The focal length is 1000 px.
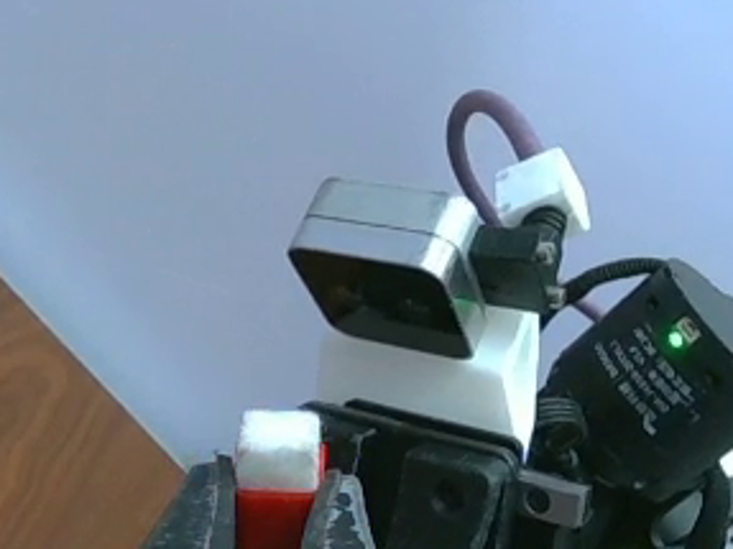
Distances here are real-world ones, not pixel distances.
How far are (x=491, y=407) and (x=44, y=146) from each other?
2.096ft

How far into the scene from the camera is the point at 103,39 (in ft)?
2.538

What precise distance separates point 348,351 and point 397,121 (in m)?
0.525

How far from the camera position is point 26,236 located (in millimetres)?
818

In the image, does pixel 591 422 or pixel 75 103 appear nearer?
pixel 591 422

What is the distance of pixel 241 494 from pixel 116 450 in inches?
24.71

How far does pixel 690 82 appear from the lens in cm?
73.6

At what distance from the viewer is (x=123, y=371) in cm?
83.8

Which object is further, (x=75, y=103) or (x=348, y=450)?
(x=75, y=103)

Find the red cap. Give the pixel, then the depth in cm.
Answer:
(274, 529), 13.1 cm

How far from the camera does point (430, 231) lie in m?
0.226

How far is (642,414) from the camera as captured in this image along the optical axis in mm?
291

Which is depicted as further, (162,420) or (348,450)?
(162,420)

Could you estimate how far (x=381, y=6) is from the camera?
746mm

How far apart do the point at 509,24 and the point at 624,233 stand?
0.588 ft

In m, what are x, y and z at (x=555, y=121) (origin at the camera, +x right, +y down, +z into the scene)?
(0.140, -0.113, 0.754)

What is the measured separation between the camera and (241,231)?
2.620 feet

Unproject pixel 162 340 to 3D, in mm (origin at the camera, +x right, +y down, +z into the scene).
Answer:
(-172, 56, 829)
